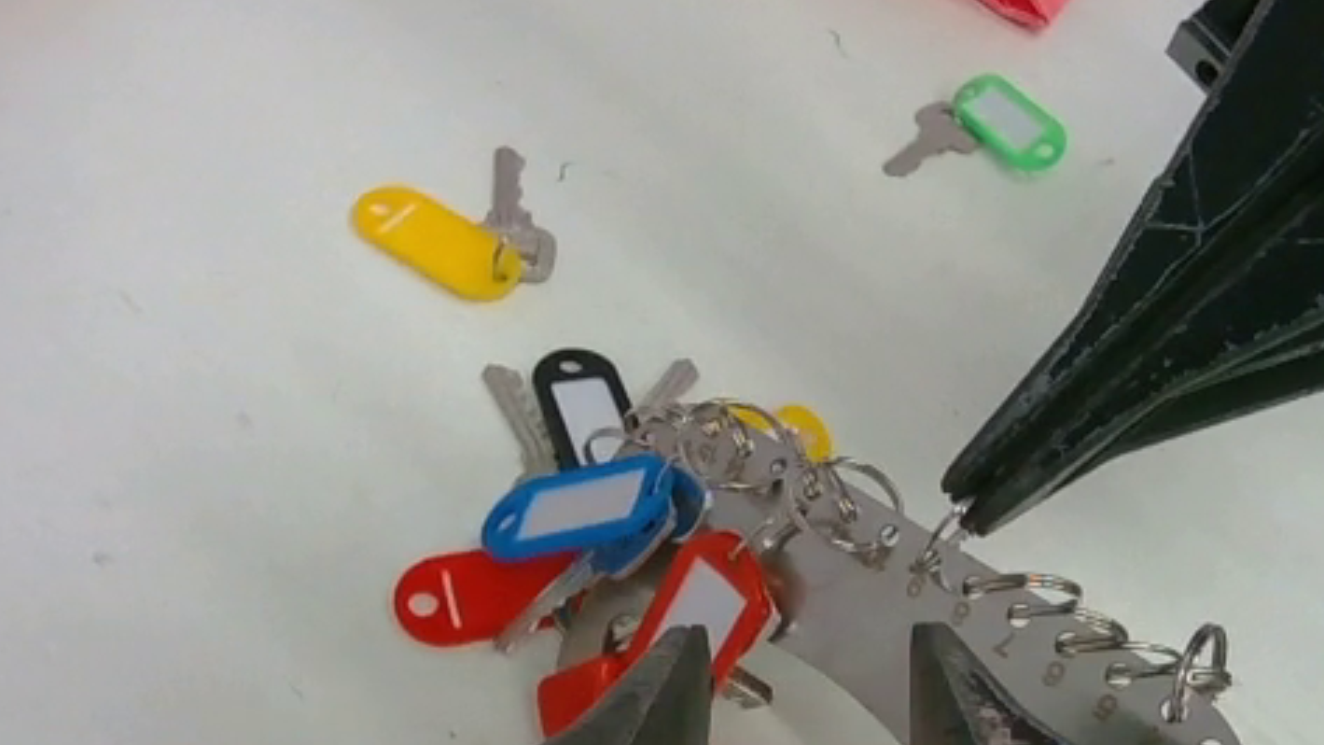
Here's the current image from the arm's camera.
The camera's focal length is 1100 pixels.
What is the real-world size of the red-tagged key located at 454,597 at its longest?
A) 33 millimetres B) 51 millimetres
A)

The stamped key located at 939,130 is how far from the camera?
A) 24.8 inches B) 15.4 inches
B)

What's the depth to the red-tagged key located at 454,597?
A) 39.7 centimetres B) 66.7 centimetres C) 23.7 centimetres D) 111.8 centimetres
C)

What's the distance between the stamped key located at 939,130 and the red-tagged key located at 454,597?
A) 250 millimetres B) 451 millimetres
A)

